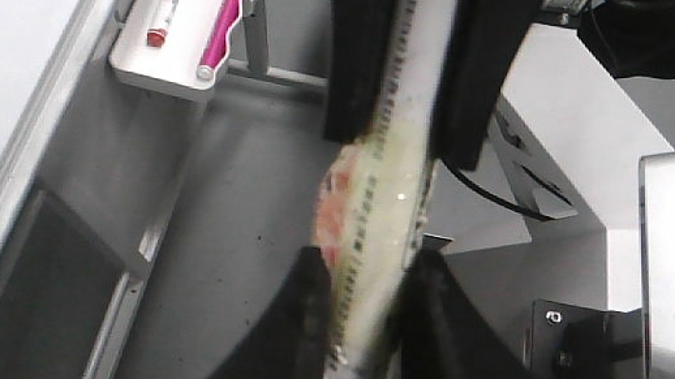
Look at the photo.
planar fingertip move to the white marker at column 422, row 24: right by 9 mm, then up by 49 mm
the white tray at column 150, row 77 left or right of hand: left
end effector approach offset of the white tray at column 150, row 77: 391 mm
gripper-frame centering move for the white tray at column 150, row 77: left by 168 mm, then down by 79 mm
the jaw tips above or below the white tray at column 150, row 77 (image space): below
